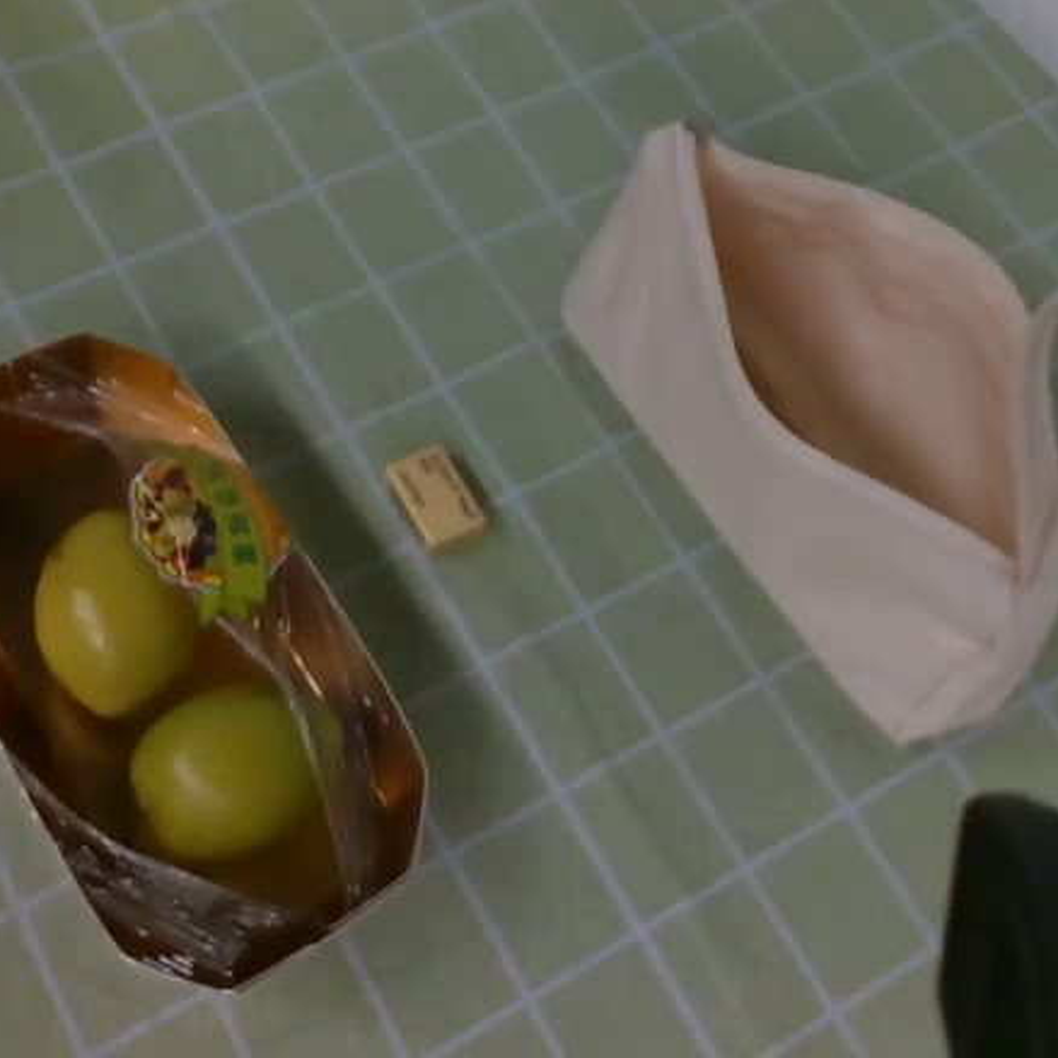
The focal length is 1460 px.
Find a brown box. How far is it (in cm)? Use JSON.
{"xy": [44, 440], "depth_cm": 47.5}
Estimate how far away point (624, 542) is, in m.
0.514
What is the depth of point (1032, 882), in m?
0.098
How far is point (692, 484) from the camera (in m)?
0.504
